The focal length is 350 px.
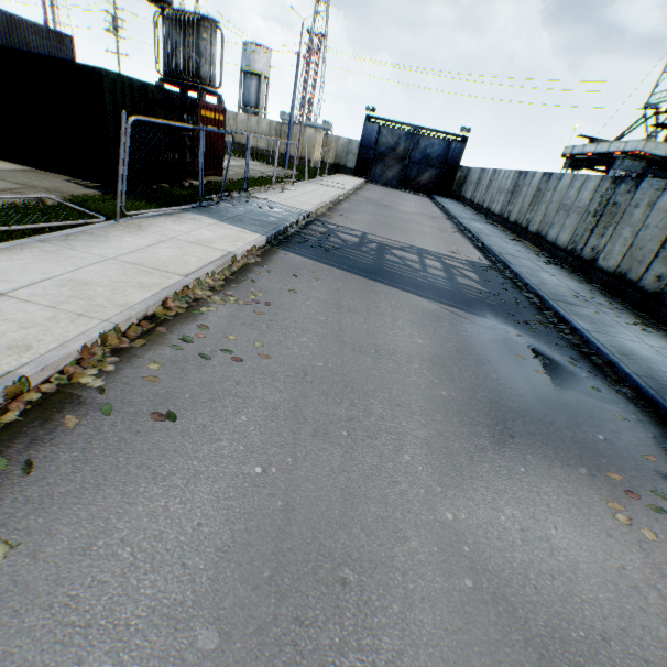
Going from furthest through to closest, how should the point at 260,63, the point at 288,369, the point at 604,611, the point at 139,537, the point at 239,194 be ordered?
the point at 260,63
the point at 239,194
the point at 288,369
the point at 604,611
the point at 139,537

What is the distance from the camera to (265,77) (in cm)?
5127

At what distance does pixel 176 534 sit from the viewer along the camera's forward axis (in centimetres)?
244

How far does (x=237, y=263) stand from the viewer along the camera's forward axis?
24.7 ft

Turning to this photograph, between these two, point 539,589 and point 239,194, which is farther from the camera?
point 239,194

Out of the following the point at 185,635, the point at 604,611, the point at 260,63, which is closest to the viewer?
the point at 185,635

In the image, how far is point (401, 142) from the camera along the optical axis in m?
38.7

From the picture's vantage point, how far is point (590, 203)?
45.7 ft

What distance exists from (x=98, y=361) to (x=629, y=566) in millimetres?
5447

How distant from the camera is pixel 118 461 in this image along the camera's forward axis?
2.85m

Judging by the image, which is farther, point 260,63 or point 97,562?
point 260,63

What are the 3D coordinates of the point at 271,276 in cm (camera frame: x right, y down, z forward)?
(-130, -117, 733)

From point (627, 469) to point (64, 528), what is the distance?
5.51 m

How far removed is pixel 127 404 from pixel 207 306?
2.44 metres

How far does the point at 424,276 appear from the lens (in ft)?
31.8

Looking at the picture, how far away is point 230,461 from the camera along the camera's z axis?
3073 millimetres

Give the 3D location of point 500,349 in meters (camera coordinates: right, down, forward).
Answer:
(3.01, 0.29, 6.38)

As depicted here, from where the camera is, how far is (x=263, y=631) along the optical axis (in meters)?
2.06

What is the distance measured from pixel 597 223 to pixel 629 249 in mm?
2471

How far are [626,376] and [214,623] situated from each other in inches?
279

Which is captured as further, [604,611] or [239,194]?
[239,194]

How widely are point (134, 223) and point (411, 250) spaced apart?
8.44 metres

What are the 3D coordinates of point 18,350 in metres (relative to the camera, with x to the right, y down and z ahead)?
(-3.15, 0.17, 3.50)
